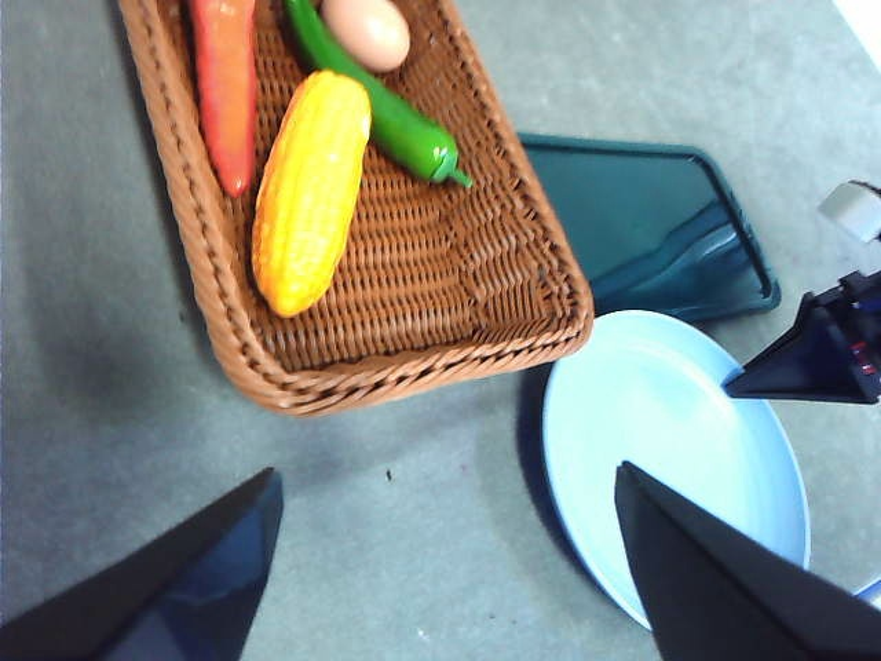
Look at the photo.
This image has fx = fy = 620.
Operator: My fingers vs the shiny green pepper: how far apart, left to right?
Robot: Left by 4.0 centimetres.
Operator: Give me the side offset to the corn, measured from the fingertips.
Robot: Left by 6.7 centimetres.
Operator: Would a move to the left bring the gripper in line with the smooth orange carrot? Return a boolean.
Robot: True
Operator: For alignment with the small tan egg, how should the TCP move across and up or down in its own frame?
Robot: Left by 5.4 centimetres, then up by 10.8 centimetres.
Operator: How far must I push the gripper forward so the fingertips line up with the shiny green pepper?
Robot: 28.6 centimetres.
Operator: How far past the fingertips, in the pointing direction, is the small tan egg?
Robot: 32.1 centimetres.
Operator: Up or down, in the image from the gripper's camera, to point the fingers at the shiny green pepper?
Robot: Up.
